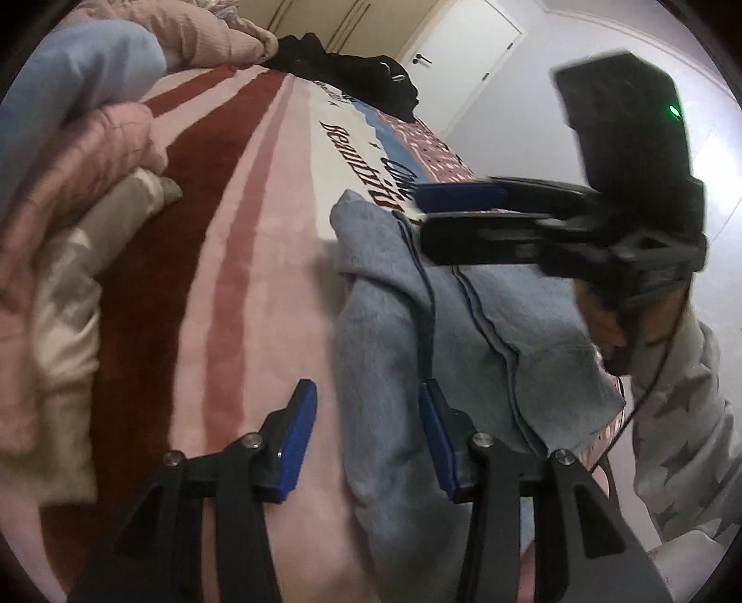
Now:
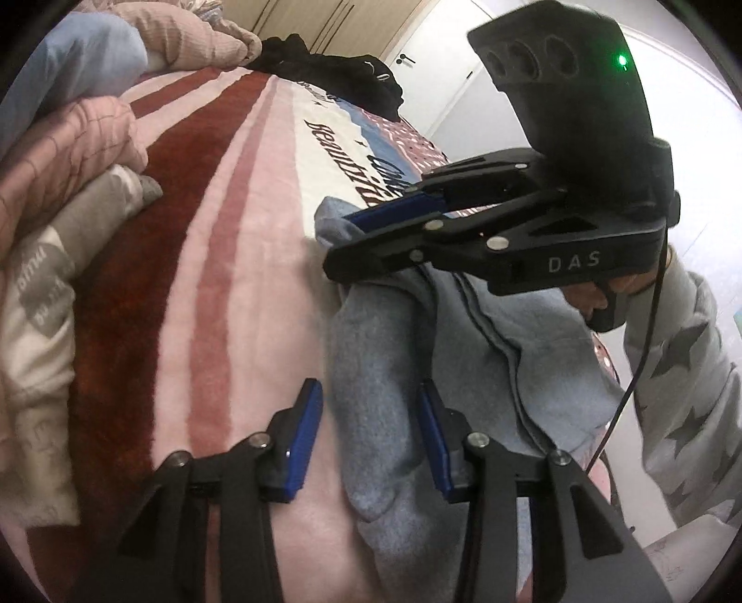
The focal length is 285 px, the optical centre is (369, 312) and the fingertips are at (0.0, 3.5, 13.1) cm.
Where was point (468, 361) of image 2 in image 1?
[468, 362]
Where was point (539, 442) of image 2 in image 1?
[532, 445]
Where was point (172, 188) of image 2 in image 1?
[191, 189]
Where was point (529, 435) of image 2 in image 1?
[524, 437]
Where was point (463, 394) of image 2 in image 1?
[463, 394]
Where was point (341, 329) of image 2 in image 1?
[346, 327]
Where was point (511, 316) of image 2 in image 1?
[512, 320]
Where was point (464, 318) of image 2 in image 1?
[466, 321]
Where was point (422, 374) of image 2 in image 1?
[423, 373]
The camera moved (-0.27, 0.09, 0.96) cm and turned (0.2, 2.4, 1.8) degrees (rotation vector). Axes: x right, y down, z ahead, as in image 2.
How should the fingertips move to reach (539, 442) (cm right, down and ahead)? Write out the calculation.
Same point in image 1: (532, 445)
Lens distortion: large, but it has little effect on this depth
With the camera's turn undone = (532, 445) rotated by (-0.2, -2.4, -1.8) degrees = (521, 438)
Disparity in x = 521 − 539 = -18 px
Pixels from centre = 521 − 369 = 152 px
Depth = (focal length × move right − pixels from centre × move ahead) / disparity = (285 × (-0.27) − 152 × 0.96) / (-18) = (-76.95 − 145.92) / (-18) = -222.87 / (-18) = 12.4 cm
Right of the camera ≈ 9.4 cm
Down from the camera ≈ 7.2 cm
From the fingertips = (right, down, depth) − fingertips = (9.4, 7.2, 12.4) − (0.0, 3.5, 13.1) = (9.4, 3.7, -0.7) cm
Would the fingertips close on that exact spot? no
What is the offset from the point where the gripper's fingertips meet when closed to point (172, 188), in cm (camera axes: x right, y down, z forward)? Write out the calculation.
Same point in image 1: (191, 189)
Lens distortion: too large to triangulate
Depth ≈ 14.1 cm
Right of the camera ≈ -13.0 cm
Down from the camera ≈ -8.2 cm
From the fingertips = (right, down, depth) − fingertips = (-13.0, -8.2, 14.1) − (0.0, 3.5, 13.1) = (-13.0, -11.7, 1.0) cm
Would the fingertips close on that exact spot? no
